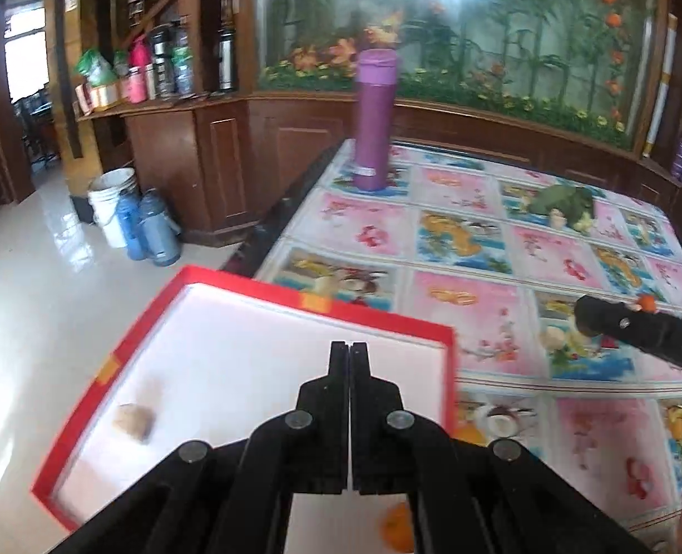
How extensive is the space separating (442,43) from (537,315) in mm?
1232

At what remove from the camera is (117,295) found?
1.359m

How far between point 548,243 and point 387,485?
485 millimetres

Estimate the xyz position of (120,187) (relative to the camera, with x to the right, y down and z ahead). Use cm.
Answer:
(-112.4, -44.2, 144.0)

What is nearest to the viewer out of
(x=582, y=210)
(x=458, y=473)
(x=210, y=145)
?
(x=458, y=473)

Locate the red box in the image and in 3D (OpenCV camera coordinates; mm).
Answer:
[363, 314], at (19, 32, 295)

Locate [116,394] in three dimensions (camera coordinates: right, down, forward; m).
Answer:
(-0.182, 0.097, 0.224)

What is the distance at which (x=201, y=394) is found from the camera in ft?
0.784

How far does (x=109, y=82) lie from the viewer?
1241 millimetres

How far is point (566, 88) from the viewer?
3.486 feet

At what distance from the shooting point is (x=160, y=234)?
1429 mm

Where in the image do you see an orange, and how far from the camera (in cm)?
[396,531], 15.6 cm

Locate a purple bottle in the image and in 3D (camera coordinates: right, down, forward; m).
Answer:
[377,120], at (0.053, -0.230, 0.466)

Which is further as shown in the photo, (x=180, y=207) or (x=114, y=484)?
(x=180, y=207)

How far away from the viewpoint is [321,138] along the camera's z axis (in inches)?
53.11

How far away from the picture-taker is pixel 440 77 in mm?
1174

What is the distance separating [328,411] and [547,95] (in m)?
1.555

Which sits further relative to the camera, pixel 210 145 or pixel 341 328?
pixel 210 145

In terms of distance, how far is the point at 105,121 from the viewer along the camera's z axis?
4.797 ft

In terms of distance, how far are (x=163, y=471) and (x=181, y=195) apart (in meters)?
1.663
